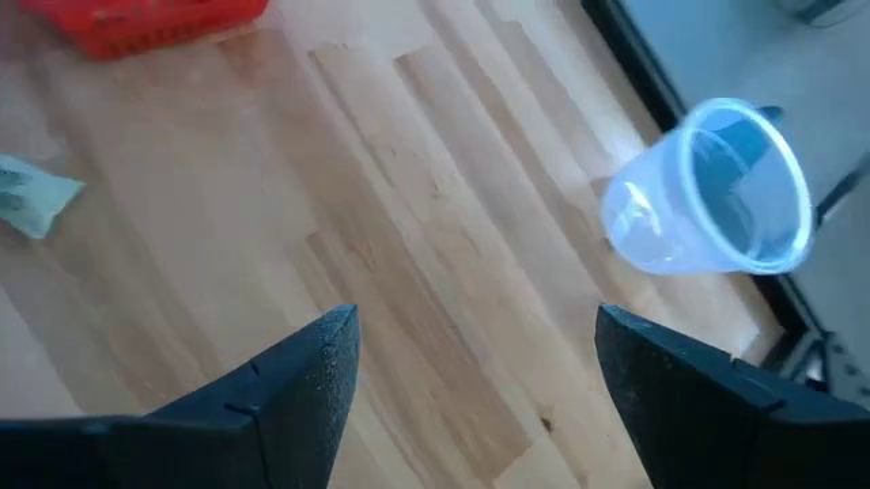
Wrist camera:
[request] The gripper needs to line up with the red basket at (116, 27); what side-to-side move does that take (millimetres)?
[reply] Left: 156 millimetres.
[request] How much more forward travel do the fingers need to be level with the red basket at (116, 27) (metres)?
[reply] 0.119 metres.
